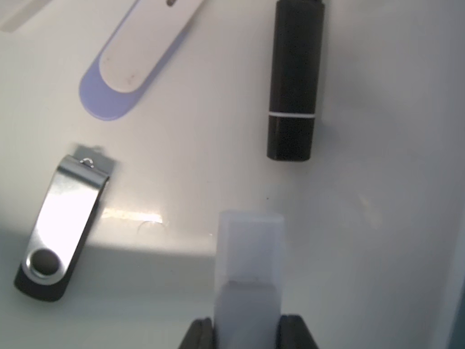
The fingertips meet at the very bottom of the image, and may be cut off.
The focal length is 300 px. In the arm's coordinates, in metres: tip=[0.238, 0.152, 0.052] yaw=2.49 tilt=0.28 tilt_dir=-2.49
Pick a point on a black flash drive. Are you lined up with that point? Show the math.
Black flash drive: pixel (289, 121)
Spot straight below the gripper: (237, 344)
Error right in the image ≈ 0.025 m
Error up in the image ≈ 0.063 m
Image right, in the arm's axes = (cos(yaw), sin(yaw)) = (cos(2.49), sin(2.49)) = (-0.795, 0.606)
Image up, in the arm's axes = (-sin(yaw), cos(yaw)) = (-0.606, -0.795)
Move = error right × image right + error up × image up = 0.025 × (-0.795, 0.606) + 0.063 × (-0.606, -0.795) = (-0.058, -0.035) m
Goal = tip + move = (0.238, 0.152) + (-0.058, -0.035) = (0.180, 0.117) m
Distance to move = √((-0.058)² + (-0.035)²) = 0.068 m
Lined up (within 0.02 m)? 0.068 ≥ 0.02, so no
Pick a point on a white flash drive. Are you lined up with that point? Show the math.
White flash drive: pixel (144, 40)
Spot straight below the gripper: (237, 344)
Error right in the image ≈ -0.031 m
Error up in the image ≈ 0.091 m
Image right, in the arm's axes = (cos(yaw), sin(yaw)) = (cos(2.49), sin(2.49)) = (-0.795, 0.606)
Image up, in the arm's axes = (-sin(yaw), cos(yaw)) = (-0.606, -0.795)
Move = error right × image right + error up × image up = -0.031 × (-0.795, 0.606) + 0.091 × (-0.606, -0.795) = (-0.031, -0.091) m
Goal = tip + move = (0.238, 0.152) + (-0.031, -0.091) = (0.207, 0.061) m
Distance to move = √((-0.031)² + (-0.091)²) = 0.096 m
Lined up (within 0.02 m)? 0.096 ≥ 0.02, so no
